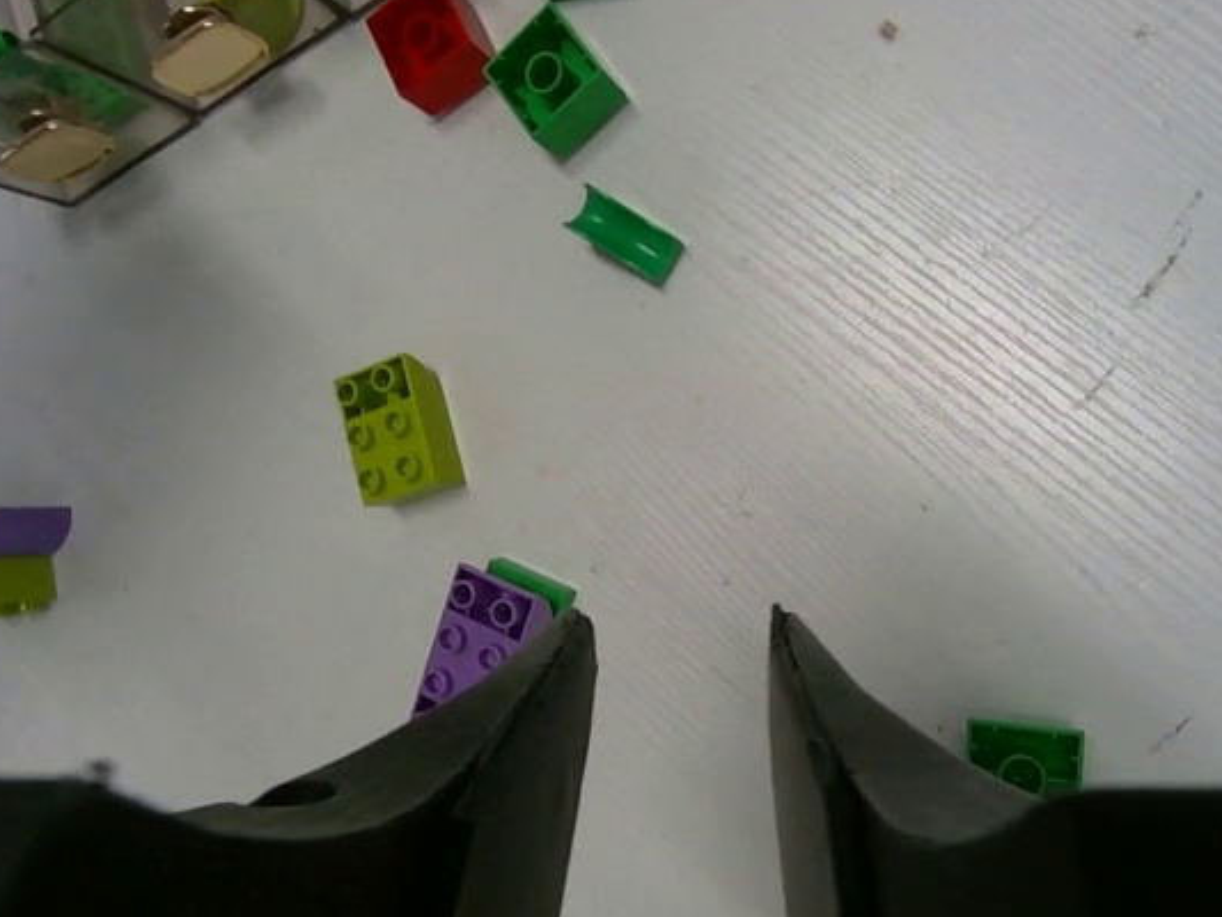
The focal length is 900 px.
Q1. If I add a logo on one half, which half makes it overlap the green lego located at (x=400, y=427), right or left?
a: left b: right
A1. a: left

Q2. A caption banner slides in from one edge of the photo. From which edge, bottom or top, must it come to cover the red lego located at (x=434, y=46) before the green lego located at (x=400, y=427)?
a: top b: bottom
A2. a: top

